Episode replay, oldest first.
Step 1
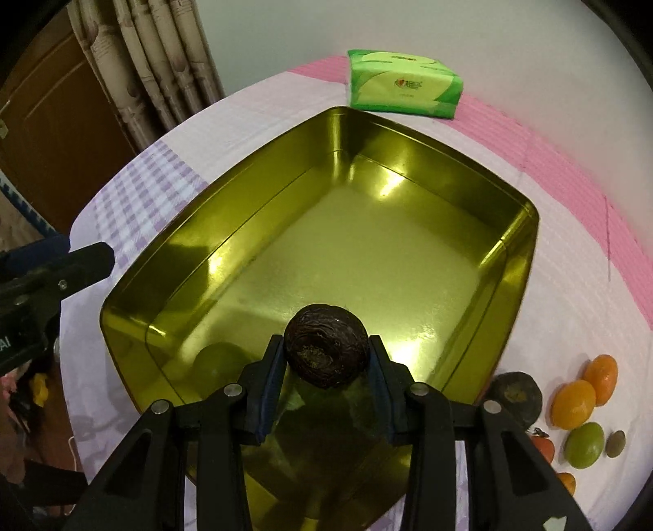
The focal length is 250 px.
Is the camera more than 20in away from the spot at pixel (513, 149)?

No.

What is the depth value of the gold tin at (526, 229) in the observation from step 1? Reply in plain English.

About 4.8in.

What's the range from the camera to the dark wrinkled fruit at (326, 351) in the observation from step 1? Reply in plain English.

It's roughly 4.0in from the lens.

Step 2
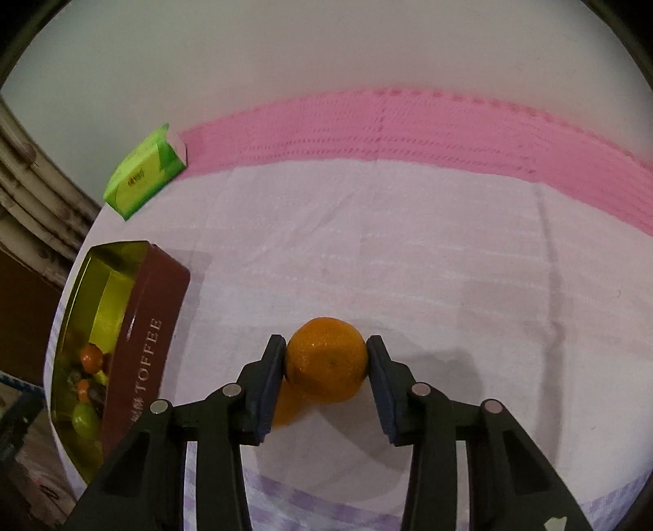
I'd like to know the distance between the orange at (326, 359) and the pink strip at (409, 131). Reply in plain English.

About 8.5in apart.

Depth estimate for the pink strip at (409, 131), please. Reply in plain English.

Depth: 7.9in.

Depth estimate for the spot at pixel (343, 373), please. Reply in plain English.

I'd estimate 3.8in.

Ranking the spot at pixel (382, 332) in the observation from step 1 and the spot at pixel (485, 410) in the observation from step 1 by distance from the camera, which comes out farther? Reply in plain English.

The spot at pixel (382, 332) in the observation from step 1 is farther.

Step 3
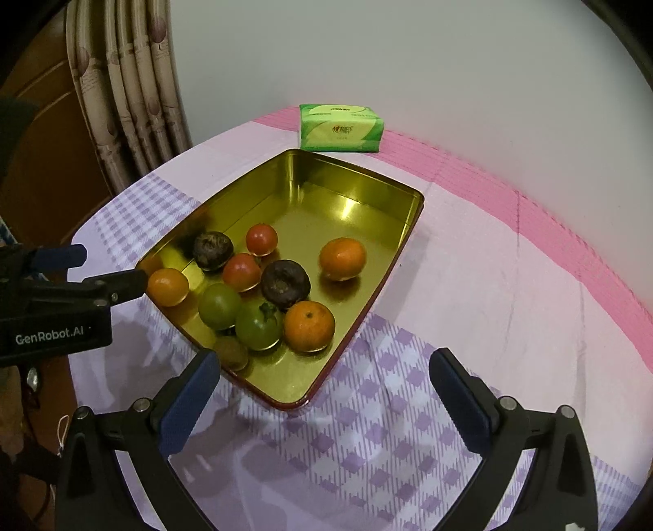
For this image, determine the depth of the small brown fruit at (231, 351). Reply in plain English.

The camera is 6.4in from the small brown fruit at (231, 351).

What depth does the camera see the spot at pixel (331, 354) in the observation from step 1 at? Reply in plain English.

4.0in.

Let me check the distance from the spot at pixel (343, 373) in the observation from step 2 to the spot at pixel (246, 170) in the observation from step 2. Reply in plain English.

Around 9.0in, point to point.

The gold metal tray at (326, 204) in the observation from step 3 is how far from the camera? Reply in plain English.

11.3in from the camera.

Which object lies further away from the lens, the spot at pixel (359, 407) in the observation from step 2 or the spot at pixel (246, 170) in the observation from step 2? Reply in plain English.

The spot at pixel (246, 170) in the observation from step 2 is more distant.

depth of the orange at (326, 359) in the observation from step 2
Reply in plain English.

About 3.8in from the camera.

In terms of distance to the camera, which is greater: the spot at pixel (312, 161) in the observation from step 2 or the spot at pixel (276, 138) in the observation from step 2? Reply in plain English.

Looks like the spot at pixel (276, 138) in the observation from step 2.

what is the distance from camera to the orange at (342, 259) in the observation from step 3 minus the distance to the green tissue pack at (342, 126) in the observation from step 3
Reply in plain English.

-5.4in, approximately.

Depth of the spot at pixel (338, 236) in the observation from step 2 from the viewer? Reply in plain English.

Estimated at 6.7in.

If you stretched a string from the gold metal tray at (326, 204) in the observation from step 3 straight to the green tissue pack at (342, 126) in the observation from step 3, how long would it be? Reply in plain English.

Looks like 6.2in.

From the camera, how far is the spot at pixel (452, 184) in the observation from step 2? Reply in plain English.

Around 6.5in.

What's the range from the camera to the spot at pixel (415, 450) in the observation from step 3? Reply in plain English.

That's 5.6in.

